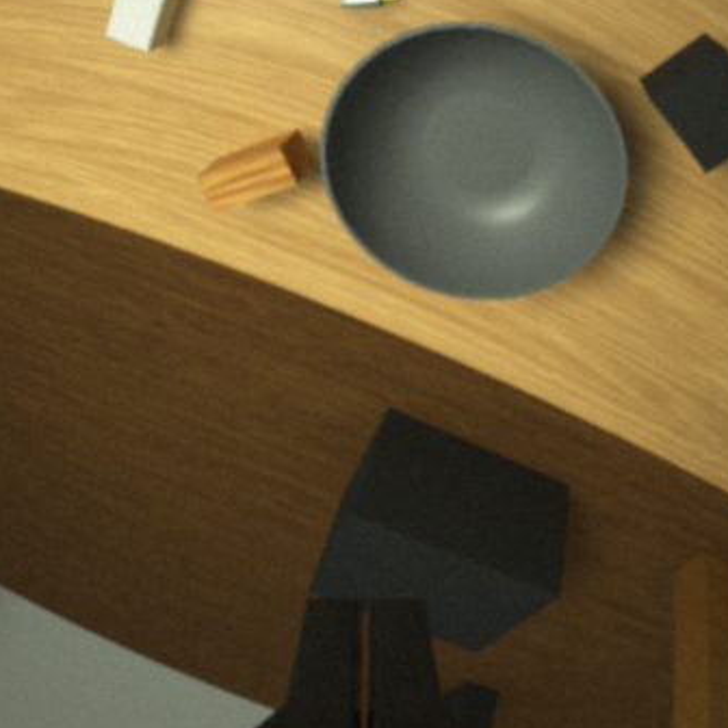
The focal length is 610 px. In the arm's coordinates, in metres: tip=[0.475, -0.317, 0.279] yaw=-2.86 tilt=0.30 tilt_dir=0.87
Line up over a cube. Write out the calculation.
Cube: pixel (709, 102)
Spot straight below the gripper: (506, 110)
Offset right in the image ≈ 0.098 m
Offset up in the image ≈ 0.041 m
Image right, in the arm's axes = (cos(yaw), sin(yaw)) = (cos(-2.86), sin(-2.86)) = (-0.961, -0.278)
Image up, in the arm's axes = (-sin(yaw), cos(yaw)) = (0.278, -0.961)
Move = offset right × image right + offset up × image up = 0.098 × (-0.961, -0.278) + 0.041 × (0.278, -0.961) = (-0.083, -0.067) m
Target = tip + move = (0.475, -0.317) + (-0.083, -0.067) = (0.392, -0.384) m
Distance to move = √((-0.083)² + (-0.067)²) = 0.107 m
Lined up before moving (within 0.02 m)? 0.107 ≥ 0.02, so no
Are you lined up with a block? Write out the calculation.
Block: pixel (256, 170)
Spot straight below the gripper: (506, 110)
Offset right in the image ≈ -0.142 m
Offset up in the image ≈ -0.045 m
Image right, in the arm's axes = (cos(yaw), sin(yaw)) = (cos(-2.86), sin(-2.86)) = (-0.961, -0.278)
Image up, in the arm's axes = (-sin(yaw), cos(yaw)) = (0.278, -0.961)
Move = offset right × image right + offset up × image up = -0.142 × (-0.961, -0.278) + (-0.045) × (0.278, -0.961) = (0.124, 0.083) m
Target = tip + move = (0.475, -0.317) + (0.124, 0.083) = (0.599, -0.234) m
Distance to move = √(0.124² + 0.083²) = 0.149 m
Lined up (within 0.02 m)? 0.149 ≥ 0.02, so no
